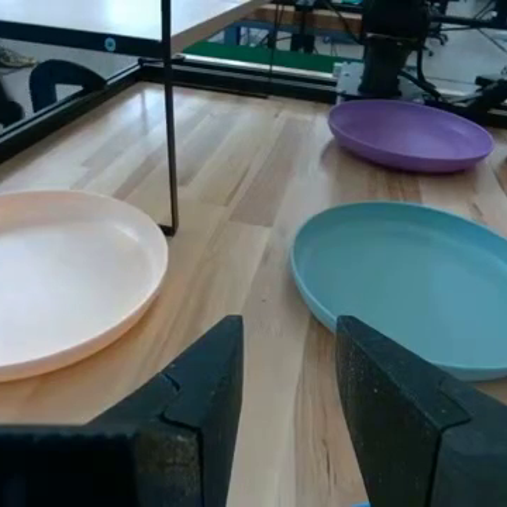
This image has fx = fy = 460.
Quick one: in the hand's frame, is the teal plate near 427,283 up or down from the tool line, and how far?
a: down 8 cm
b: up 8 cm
a: down 8 cm
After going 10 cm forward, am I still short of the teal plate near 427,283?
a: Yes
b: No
a: Yes
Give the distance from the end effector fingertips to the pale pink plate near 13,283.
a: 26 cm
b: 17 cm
a: 26 cm
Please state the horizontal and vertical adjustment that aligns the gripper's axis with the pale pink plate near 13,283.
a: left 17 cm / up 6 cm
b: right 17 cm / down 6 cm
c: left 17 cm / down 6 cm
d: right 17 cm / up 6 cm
c: left 17 cm / down 6 cm
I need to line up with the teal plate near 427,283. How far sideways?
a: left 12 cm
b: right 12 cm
b: right 12 cm
